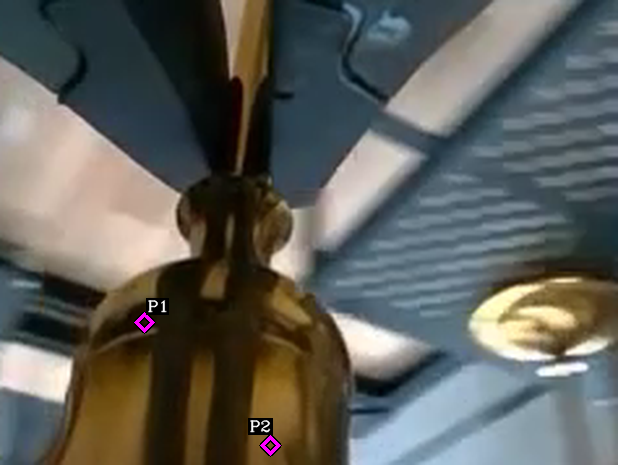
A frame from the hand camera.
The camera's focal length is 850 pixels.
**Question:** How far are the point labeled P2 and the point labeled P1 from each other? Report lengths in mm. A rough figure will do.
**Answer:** Roughly 18mm

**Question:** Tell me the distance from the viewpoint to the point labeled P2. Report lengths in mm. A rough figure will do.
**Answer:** Roughly 72mm

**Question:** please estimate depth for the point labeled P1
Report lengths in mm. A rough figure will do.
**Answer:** Roughly 82mm

